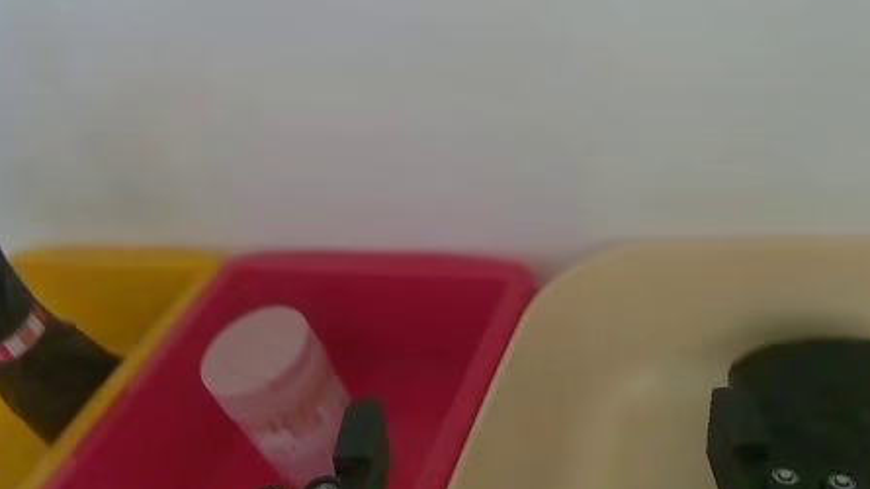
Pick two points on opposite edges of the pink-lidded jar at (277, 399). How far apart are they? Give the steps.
True size ≈ 4.5 cm
Edge pixels: (241, 427), (329, 361)
Size in pixels = √((329 − 241)² + (427 − 361)²) = 110 px
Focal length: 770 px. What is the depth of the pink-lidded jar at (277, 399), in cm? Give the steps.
Depth = focal length × true size / size in pixels = 770 × 4.5 / 110 = 31.5 cm
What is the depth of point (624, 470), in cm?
33.2
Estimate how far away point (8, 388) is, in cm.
38.2
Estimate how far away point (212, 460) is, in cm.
38.9
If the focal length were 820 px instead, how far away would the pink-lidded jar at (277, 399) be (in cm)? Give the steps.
Depth = focal length × true size / size in pixels = 820 × 4.5 / 110 = 33.5 cm
